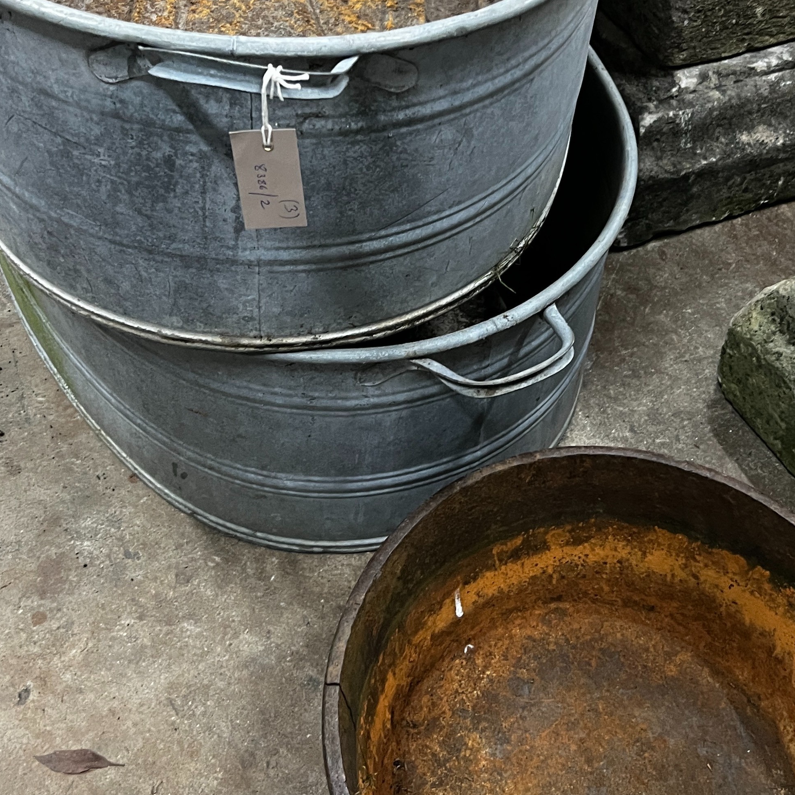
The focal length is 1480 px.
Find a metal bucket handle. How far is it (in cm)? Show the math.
Location: (244, 74)
Edges: (87, 61), (417, 77)
Apparent size = sqrt((417 - 87)^2 + (77 - 61)^2) = 330 px
True size: about 23.4 cm
Depth = focal length * true size / apparent size = 1480 * 23.4 / 330 = 104.9 cm
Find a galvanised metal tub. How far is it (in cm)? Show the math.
Location: (369, 397)
Edges: (129, 464), (600, 287)
Apparent size = sqrt((600 - 129)^2 + (464 - 287)^2) = 503 px
True size: about 48.1 cm
Depth = focal length * true size / apparent size = 1480 * 48.1 / 503 = 141.5 cm
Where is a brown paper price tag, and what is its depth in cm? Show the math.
Location: (268, 180)
Edges: (259, 132), (278, 224)
Apparent size = sqrt((278 - 259)^2 + (224 - 132)^2) = 94 px
True size: about 7.2 cm
Depth = focal length * true size / apparent size = 1480 * 7.2 / 94 = 113.4 cm
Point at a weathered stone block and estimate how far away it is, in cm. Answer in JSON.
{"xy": [758, 123], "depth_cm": 181.3}
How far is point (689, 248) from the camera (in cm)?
187.5
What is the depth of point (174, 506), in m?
1.565
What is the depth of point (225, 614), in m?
1.480
